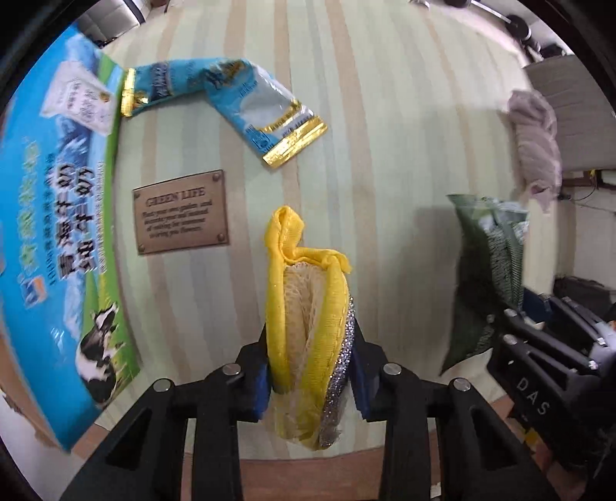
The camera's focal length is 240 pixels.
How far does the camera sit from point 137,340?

14.0 cm

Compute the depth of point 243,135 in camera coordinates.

12.4 cm

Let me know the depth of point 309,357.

7.7 cm

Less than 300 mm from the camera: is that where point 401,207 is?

yes

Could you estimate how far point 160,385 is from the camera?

5.9 cm

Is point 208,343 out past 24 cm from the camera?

no

